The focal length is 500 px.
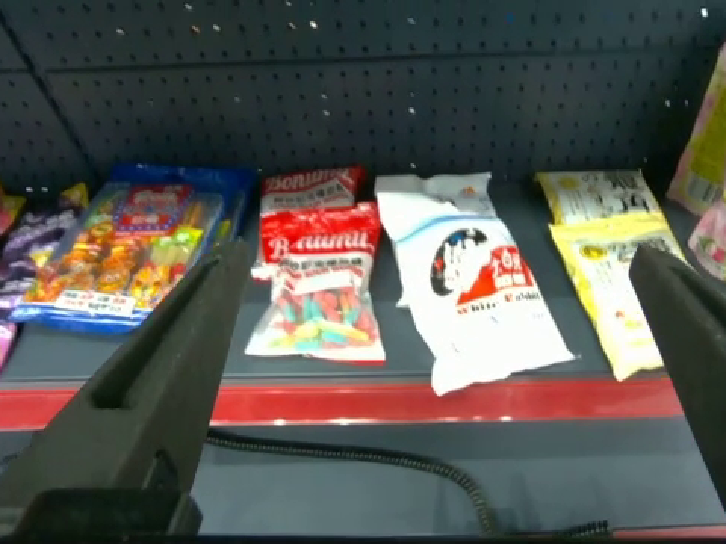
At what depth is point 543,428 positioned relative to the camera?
684mm

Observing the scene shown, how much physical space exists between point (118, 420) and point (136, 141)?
526 millimetres

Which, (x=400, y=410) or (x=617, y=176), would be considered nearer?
(x=400, y=410)

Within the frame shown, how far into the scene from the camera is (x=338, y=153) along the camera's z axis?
536 mm

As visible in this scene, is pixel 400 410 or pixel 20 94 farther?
pixel 20 94

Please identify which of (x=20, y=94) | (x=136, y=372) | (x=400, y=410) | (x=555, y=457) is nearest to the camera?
(x=136, y=372)

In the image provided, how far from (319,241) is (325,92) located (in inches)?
5.86

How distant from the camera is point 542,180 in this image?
20.63 inches

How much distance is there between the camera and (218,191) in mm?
525

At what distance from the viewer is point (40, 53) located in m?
0.48

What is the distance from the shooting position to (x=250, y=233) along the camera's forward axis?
516mm

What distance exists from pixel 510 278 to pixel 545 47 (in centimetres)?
22.4

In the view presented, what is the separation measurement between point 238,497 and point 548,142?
58.5 centimetres

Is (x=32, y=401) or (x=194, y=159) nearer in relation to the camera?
(x=32, y=401)

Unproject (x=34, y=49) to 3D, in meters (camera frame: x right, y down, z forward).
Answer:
(-0.294, -0.201, 0.476)

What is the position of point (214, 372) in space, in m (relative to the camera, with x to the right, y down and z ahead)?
(-0.030, 0.021, 0.104)

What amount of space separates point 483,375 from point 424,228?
5.19 inches

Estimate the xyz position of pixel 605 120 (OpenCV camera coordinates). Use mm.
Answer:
(250, -156, 491)

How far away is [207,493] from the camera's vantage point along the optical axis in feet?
2.21

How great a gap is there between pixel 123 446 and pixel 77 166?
0.58m

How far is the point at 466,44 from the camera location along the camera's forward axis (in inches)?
17.62

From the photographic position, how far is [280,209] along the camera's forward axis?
51.2cm

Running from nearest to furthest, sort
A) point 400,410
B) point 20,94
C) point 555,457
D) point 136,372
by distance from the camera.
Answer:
point 136,372 → point 400,410 → point 20,94 → point 555,457
